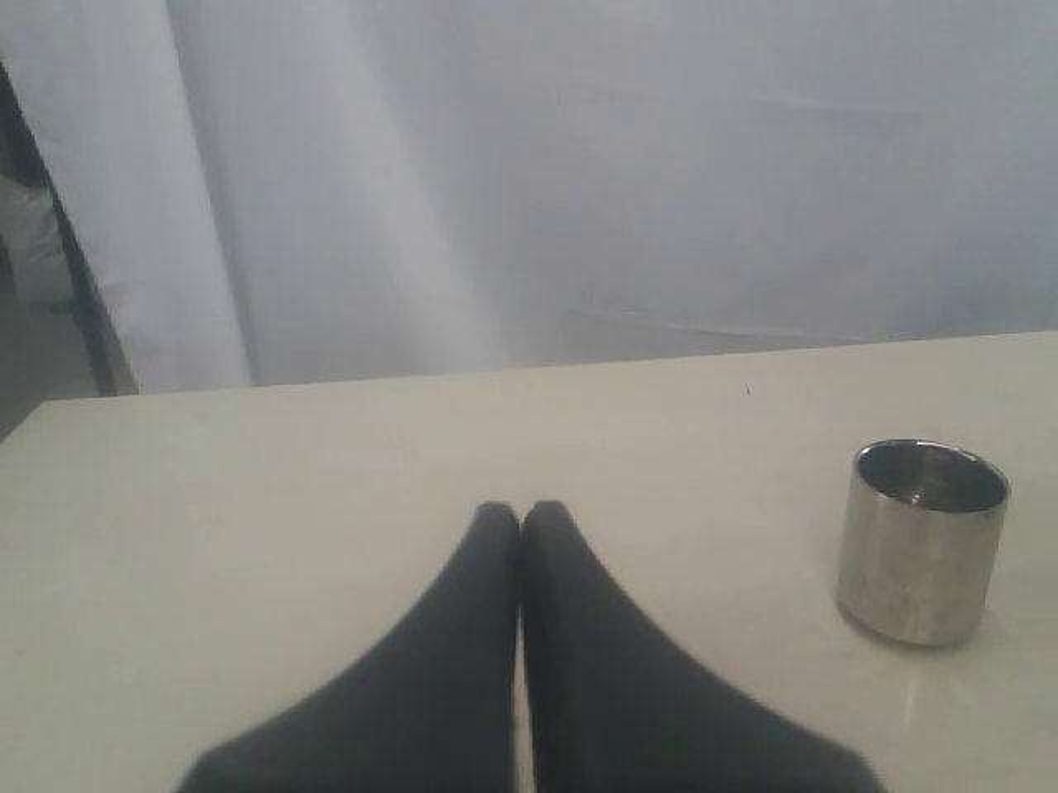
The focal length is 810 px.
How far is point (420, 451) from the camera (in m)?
0.653
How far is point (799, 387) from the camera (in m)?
0.731
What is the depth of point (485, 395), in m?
0.741
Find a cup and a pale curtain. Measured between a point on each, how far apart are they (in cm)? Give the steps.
Cup: at (919, 541), depth ≈ 40.0 cm
Pale curtain: at (579, 166), depth ≈ 84.4 cm
Offset in the image plane ≈ 32.0 cm
Depth offset = 84.4 - 40.0 = 44.4 cm
Distance = √(offset in the image plane² + depth offset²) = √(32.0² + 44.4²) = 54.7 cm
